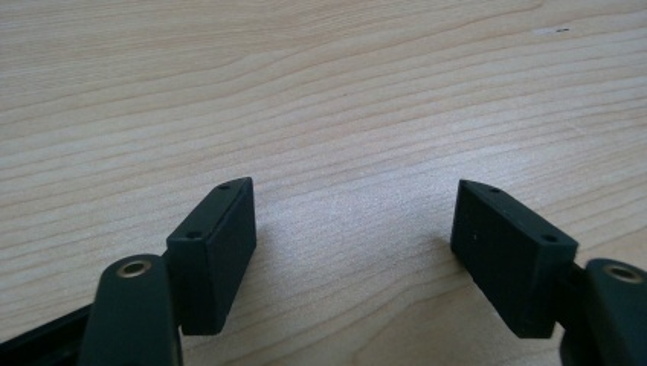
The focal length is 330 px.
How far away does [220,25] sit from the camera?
0.546 ft

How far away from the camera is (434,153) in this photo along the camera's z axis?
0.13 m

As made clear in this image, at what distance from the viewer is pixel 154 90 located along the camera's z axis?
0.14 metres

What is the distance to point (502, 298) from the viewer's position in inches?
2.93

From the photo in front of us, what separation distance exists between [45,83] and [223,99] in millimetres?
81

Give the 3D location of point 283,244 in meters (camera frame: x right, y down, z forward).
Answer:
(-0.014, 0.021, 0.113)

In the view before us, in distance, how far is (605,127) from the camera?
136 mm

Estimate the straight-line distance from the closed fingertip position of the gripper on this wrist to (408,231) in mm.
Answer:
22

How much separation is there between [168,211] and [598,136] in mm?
171

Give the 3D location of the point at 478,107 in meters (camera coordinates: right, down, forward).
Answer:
(0.067, -0.033, 0.142)

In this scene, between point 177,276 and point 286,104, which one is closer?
point 177,276

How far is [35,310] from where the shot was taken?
101 millimetres

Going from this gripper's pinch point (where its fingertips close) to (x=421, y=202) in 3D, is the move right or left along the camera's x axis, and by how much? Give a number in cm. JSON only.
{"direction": "right", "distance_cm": 2.6}

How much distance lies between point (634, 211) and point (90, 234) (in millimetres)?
191

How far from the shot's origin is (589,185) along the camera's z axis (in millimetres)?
123

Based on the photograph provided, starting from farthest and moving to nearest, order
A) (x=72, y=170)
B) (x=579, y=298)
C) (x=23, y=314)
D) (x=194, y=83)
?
(x=194, y=83) > (x=72, y=170) > (x=23, y=314) > (x=579, y=298)

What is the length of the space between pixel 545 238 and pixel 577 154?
0.09 metres

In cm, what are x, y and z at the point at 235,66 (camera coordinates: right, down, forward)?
(-4.1, -5.4, 15.3)

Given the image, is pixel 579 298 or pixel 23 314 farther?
pixel 23 314

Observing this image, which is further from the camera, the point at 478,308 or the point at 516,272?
the point at 478,308

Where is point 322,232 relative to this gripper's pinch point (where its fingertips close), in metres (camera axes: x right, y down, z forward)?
(-0.010, 0.010, 0.002)

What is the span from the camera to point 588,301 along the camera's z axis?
57 mm

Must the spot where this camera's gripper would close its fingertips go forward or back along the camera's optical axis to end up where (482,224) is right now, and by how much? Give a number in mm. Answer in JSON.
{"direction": "back", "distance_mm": 32}

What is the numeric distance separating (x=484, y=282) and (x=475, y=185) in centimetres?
2.6

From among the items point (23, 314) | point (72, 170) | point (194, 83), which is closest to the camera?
point (23, 314)

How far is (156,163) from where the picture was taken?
0.418ft

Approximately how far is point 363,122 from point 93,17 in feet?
0.49
